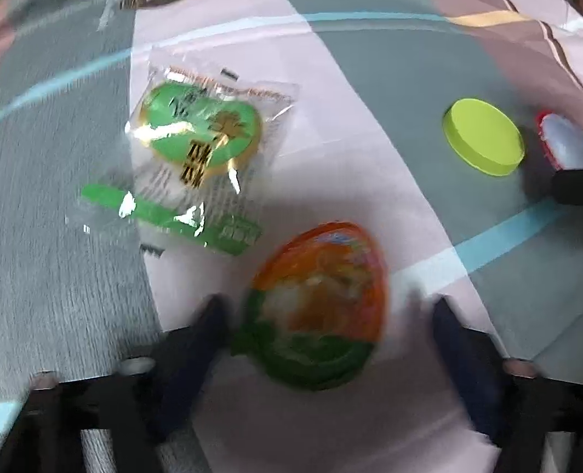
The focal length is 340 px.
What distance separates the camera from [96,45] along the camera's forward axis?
20.2 cm

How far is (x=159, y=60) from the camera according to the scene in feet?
0.625

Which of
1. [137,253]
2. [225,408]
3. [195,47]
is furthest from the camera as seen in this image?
[195,47]

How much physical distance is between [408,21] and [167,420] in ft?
1.028

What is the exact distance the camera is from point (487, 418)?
0.063 m

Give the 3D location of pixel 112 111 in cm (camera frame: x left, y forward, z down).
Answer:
(10.8, 17.0, -7.1)

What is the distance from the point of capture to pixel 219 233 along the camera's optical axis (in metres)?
0.126

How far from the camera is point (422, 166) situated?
165 mm

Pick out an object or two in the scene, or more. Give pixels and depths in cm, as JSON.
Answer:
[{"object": "green strip wrapper", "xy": [172, 215], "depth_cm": 12.5}, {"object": "striped cloth", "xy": [390, 52], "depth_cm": 21.0}, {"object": "green snack wrapper", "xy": [198, 134], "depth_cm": 12.1}]

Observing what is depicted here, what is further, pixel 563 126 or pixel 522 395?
pixel 563 126

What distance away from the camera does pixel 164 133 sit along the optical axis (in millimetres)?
117

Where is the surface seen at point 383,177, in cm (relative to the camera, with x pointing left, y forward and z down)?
(-4.5, 15.9, -2.9)

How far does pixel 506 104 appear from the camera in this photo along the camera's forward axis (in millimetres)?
200

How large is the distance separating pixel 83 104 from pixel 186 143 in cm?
11.6

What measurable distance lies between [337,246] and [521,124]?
18.5cm

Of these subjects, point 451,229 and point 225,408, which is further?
point 451,229

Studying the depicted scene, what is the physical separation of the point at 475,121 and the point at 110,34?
0.915 ft

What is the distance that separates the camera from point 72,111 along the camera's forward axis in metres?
0.170
